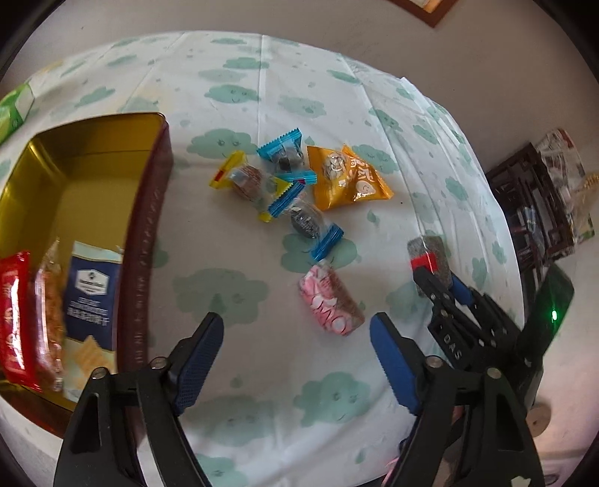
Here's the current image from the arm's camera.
Roughly how much farther back than point (433, 359) is point (434, 298)? (Unit: cm)
=> 10.7
Measure the straight-line distance from point (332, 411) to point (397, 369). (Unit: cm)
=> 11.0
Quick check: how far is point (394, 135) from point (319, 177)? (Unit: cm)
=> 19.1
How far away from the viewer does point (131, 269) sit? (Unit: cm)
=> 10.6
40 centimetres: is point (319, 177) farther than that from the camera? Return a boolean.
=> False
Could you estimate how far point (397, 369) is from the camera? (Unit: cm)
=> 7.6
